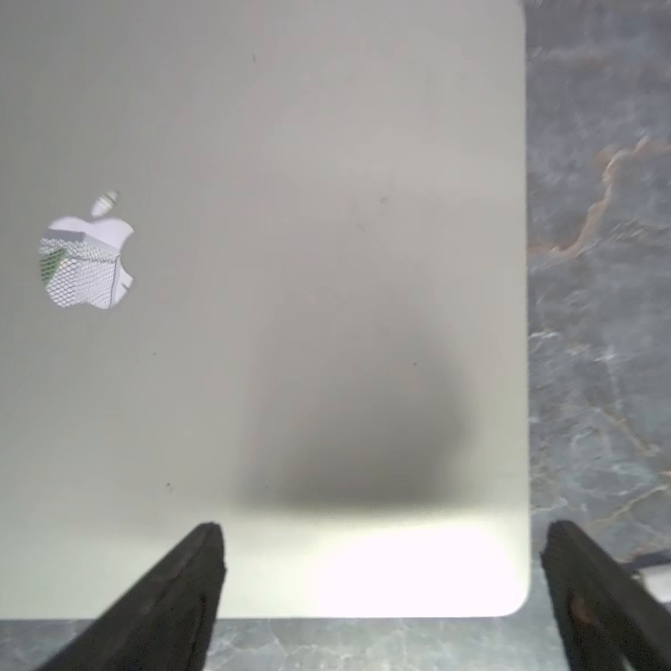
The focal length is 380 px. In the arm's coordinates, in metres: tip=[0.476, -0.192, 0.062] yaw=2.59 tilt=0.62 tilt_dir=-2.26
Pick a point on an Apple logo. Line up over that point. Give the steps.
Apple logo: at (83, 273)
Where the gripper would land: (366, 502)
Offset right in the picture ≈ -0.096 m
Offset up in the picture ≈ 0.072 m
Picture right, in the arm's axes = (cos(yaw), sin(yaw)) = (cos(2.59), sin(2.59)) = (-0.852, 0.524)
Picture up, in the arm's axes = (-sin(yaw), cos(yaw)) = (-0.524, -0.852)
Move = offset right · picture right + offset up · picture up = -0.096 · (-0.852, 0.524) + 0.072 · (-0.524, -0.852) = (0.044, -0.112) m
Goal = tip + move = (0.476, -0.192) + (0.044, -0.112) = (0.520, -0.304) m
Distance to move = √(0.044² + (-0.112)²) = 0.120 m
Lined up to begin with (within 0.02 m)? 0.120 ≥ 0.02, so no
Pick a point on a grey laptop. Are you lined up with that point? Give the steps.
Grey laptop: at (179, 236)
Where the gripper would land: (366, 502)
Offset right in the picture ≈ -0.065 m
Offset up in the picture ≈ 0.085 m
Picture right, in the arm's axes = (cos(yaw), sin(yaw)) = (cos(2.59), sin(2.59)) = (-0.852, 0.524)
Picture up, in the arm's axes = (-sin(yaw), cos(yaw)) = (-0.524, -0.852)
Move = offset right · picture right + offset up · picture up = -0.065 · (-0.852, 0.524) + 0.085 · (-0.524, -0.852) = (0.011, -0.106) m
Goal = tip + move = (0.476, -0.192) + (0.011, -0.106) = (0.487, -0.298) m
Distance to move = √(0.011² + (-0.106)²) = 0.107 m
Lined up (within 0.02 m)? 0.107 ≥ 0.02, so no
